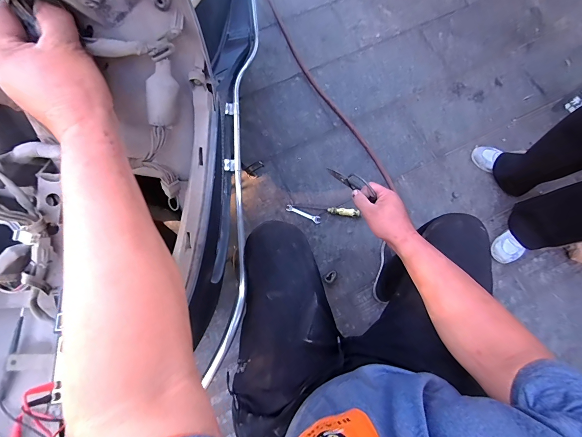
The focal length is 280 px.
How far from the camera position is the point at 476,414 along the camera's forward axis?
0.276m

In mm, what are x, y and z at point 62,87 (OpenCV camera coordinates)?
(-201, -116, 250)

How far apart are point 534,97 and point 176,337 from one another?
180.4cm

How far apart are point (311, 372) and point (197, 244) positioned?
29.0 centimetres

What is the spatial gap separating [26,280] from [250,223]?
757mm

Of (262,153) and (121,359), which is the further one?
(262,153)

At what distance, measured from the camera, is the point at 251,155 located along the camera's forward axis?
1.105 m

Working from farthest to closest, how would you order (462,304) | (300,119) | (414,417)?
(300,119) → (462,304) → (414,417)

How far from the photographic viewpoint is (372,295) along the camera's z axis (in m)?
1.011

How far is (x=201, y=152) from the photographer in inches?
14.47

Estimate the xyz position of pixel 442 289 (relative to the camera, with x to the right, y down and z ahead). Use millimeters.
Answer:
(244, 114, 458)

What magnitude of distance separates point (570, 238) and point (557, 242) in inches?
2.86

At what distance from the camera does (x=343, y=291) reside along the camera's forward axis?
1.021 m

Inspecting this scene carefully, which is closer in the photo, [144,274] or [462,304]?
[144,274]

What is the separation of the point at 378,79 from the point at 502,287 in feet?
3.264

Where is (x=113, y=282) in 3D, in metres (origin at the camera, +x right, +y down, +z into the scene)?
(-0.142, 0.051, 0.228)

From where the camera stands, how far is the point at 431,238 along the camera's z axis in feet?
1.828

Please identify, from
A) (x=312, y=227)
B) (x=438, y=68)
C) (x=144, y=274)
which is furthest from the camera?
(x=438, y=68)

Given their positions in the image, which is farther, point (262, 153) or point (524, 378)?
point (262, 153)

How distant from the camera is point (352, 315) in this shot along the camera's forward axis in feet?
3.308

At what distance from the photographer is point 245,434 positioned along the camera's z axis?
0.444 meters

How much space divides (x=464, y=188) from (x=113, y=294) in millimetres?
1269

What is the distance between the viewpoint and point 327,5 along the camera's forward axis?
1398 mm
